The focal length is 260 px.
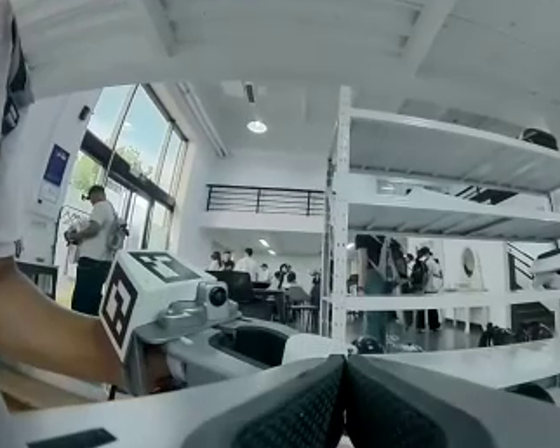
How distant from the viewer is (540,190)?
1501 mm

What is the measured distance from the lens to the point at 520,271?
355.6 cm

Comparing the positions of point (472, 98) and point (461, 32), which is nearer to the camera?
point (461, 32)

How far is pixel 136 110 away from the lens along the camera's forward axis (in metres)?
4.83

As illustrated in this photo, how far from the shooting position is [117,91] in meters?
4.19

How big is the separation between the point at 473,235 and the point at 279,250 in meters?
6.60

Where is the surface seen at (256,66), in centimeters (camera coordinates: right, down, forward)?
(-22.2, -120.7, 188.9)

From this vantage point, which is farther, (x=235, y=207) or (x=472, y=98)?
(x=235, y=207)

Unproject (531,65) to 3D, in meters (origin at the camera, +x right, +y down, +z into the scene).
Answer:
(2.068, -1.432, 1.387)

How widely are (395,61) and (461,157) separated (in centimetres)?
106.4

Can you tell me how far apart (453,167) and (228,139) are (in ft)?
22.61

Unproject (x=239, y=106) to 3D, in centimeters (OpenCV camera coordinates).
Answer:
(-102.8, -273.4, 599.2)

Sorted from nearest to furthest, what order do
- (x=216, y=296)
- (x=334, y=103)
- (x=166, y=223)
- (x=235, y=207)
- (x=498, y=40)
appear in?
(x=216, y=296)
(x=498, y=40)
(x=334, y=103)
(x=166, y=223)
(x=235, y=207)

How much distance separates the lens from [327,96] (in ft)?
16.76

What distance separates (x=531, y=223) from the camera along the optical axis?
1.04 m

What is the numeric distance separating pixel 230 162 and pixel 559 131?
24.141ft

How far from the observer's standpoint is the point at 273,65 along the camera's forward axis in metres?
1.88

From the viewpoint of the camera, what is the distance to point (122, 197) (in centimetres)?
477.4

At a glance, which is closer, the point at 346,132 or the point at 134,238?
the point at 346,132

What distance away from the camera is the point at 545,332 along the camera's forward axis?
1.36 meters

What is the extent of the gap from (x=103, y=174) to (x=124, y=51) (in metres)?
2.77

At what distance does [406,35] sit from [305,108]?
4.25 m

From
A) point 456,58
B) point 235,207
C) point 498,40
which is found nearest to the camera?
point 498,40
